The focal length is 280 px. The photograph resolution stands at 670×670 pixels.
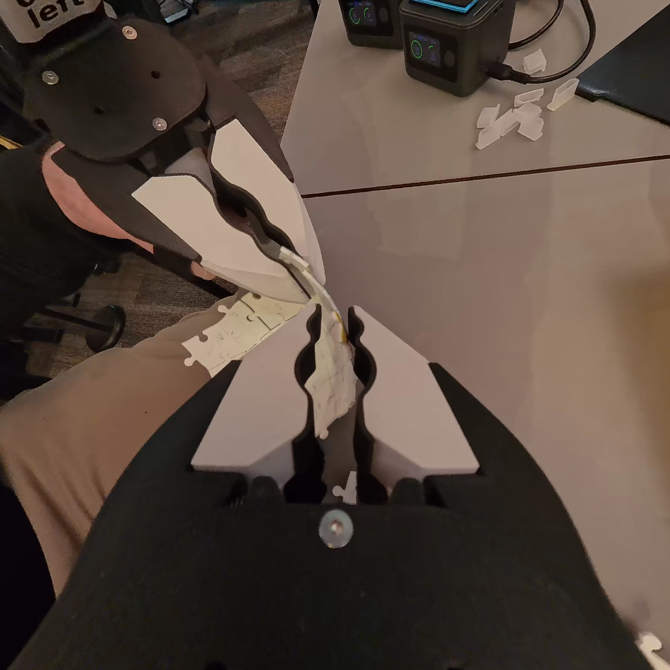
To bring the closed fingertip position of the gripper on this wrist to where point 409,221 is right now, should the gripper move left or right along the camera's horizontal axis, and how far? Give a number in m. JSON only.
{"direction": "right", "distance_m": 0.054}

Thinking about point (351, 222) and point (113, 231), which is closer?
point (113, 231)

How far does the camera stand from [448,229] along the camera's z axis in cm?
19.4

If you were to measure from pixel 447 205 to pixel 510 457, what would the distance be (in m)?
0.18

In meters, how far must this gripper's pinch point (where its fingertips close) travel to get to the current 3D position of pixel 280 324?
0.06

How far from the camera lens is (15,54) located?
0.12m

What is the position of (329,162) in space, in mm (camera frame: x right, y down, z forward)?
(-5, -163, 265)

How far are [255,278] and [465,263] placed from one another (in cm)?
13.3

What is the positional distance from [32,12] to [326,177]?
0.19 m

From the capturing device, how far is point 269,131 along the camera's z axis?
5.68 inches

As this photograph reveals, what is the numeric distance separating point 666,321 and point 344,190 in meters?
0.23

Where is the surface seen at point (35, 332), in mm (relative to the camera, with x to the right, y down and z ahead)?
(-1629, -14, 1531)

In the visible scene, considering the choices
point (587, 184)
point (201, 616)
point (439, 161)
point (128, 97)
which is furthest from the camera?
point (439, 161)

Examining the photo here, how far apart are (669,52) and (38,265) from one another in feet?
1.51

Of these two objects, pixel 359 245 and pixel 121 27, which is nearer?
pixel 121 27

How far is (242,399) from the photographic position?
80mm

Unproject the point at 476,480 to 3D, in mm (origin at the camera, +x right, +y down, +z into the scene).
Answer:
(31, 32, 61)

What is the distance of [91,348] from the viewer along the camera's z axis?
4.437ft

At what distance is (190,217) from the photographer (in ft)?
0.44

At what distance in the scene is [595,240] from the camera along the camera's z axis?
0.527 feet

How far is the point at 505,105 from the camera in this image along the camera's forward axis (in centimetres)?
21.7

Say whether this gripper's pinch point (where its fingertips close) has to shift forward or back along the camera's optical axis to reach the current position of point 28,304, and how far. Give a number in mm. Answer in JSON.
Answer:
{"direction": "forward", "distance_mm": 85}

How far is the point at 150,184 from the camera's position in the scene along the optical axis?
0.425 feet

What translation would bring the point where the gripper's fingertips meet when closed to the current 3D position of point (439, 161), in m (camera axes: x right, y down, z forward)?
(0.082, -0.123, 0.072)

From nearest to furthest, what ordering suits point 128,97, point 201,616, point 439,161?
point 201,616
point 128,97
point 439,161

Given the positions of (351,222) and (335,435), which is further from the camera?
(351,222)

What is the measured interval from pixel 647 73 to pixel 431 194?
15.2 centimetres
